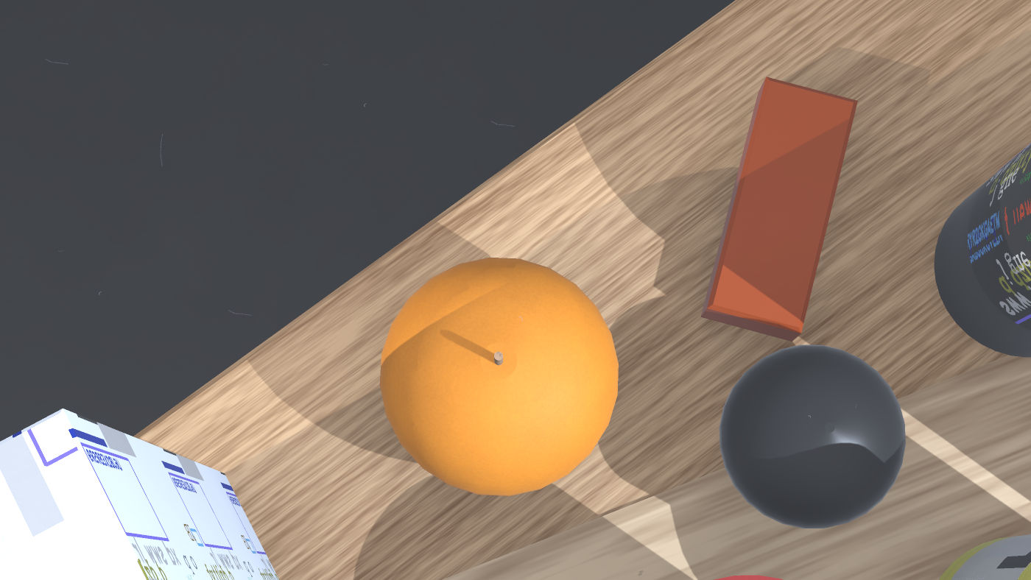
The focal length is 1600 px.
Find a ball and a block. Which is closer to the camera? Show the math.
Ball: pixel (812, 436), depth ≈ 46.8 cm
Block: pixel (779, 210), depth ≈ 51.9 cm
Compare the depths: 46.8 < 51.9
Closer: ball
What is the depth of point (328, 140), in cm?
134.0
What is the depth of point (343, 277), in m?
1.32
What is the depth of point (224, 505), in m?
0.48
